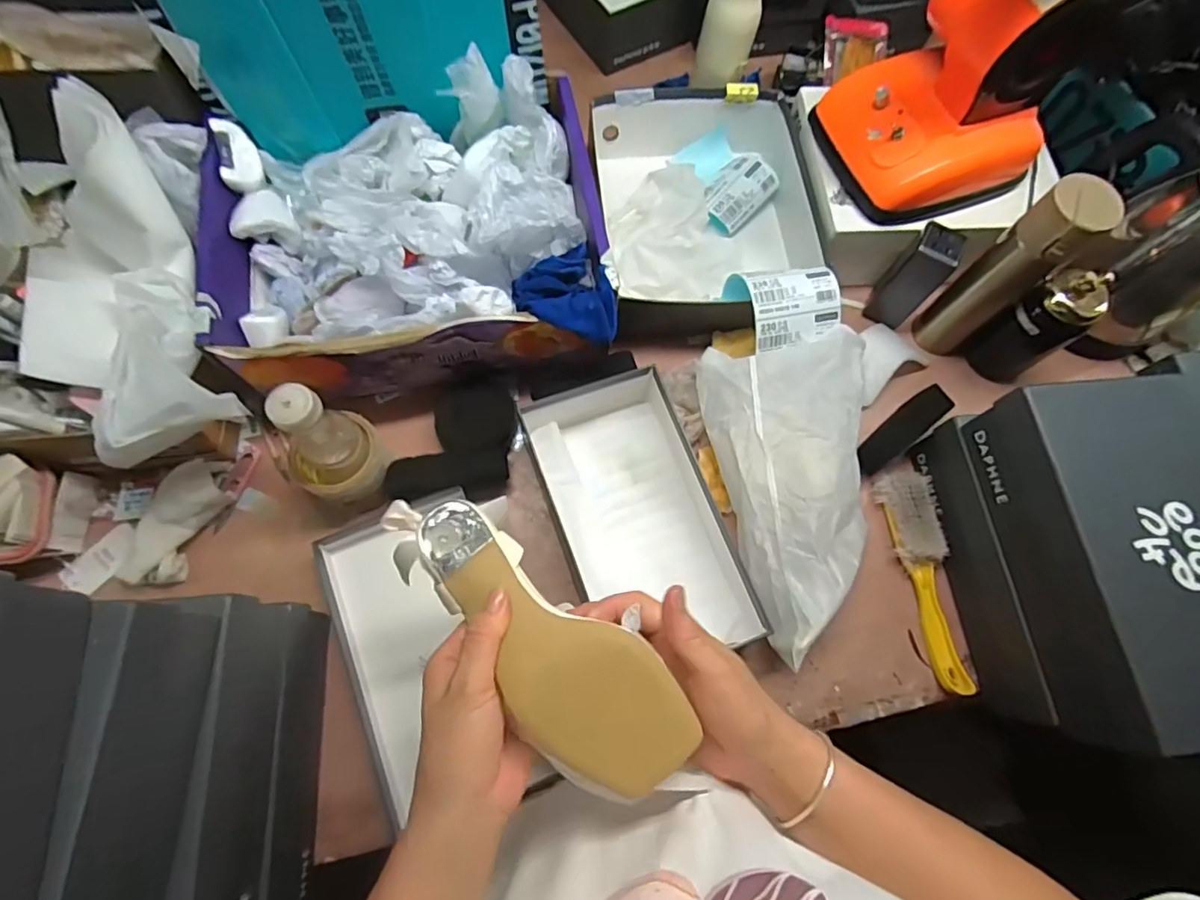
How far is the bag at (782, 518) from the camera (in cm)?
60.6
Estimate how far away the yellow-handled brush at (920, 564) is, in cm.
62.0
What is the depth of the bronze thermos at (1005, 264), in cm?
62.6
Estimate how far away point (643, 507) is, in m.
0.569
